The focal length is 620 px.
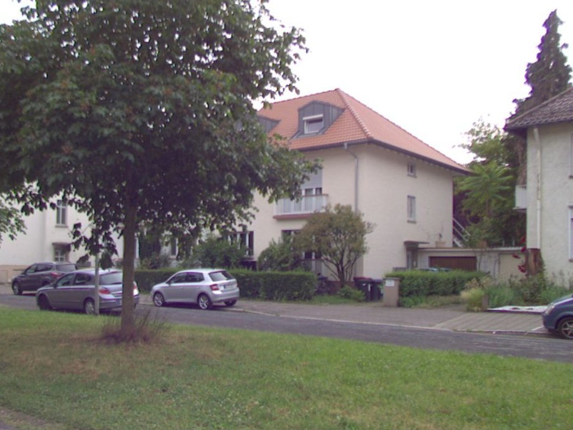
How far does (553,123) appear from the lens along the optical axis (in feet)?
79.1

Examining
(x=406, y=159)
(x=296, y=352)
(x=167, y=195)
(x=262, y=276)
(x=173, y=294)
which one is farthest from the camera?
(x=406, y=159)

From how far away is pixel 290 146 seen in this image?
11.9 m

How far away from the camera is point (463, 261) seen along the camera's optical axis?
32600 millimetres

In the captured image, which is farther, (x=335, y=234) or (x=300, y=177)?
(x=335, y=234)

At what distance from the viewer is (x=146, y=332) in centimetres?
1061

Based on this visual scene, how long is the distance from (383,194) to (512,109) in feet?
40.5

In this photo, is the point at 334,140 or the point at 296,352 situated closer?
the point at 296,352

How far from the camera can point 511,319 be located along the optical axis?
20.5 meters

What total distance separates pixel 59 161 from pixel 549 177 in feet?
69.3

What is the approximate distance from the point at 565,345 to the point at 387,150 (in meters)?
15.4

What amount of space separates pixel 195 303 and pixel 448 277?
426 inches

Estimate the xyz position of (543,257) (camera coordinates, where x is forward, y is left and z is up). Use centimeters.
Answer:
(2451, -947, -155)

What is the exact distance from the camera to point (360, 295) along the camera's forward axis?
88.7 feet

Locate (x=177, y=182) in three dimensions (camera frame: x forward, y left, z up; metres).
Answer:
(12.57, 2.23, 0.64)

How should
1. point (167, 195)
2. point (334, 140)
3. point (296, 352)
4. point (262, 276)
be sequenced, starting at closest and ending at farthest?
1. point (296, 352)
2. point (167, 195)
3. point (262, 276)
4. point (334, 140)

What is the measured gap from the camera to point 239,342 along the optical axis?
11.8m

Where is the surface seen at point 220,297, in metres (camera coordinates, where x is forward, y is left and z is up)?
(22.91, 2.45, -3.00)

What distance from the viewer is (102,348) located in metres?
10.3

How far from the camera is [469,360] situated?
11.2 metres

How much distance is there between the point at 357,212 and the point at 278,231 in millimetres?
4517

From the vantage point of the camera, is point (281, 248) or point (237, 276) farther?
point (281, 248)

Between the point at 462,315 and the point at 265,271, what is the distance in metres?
10.8
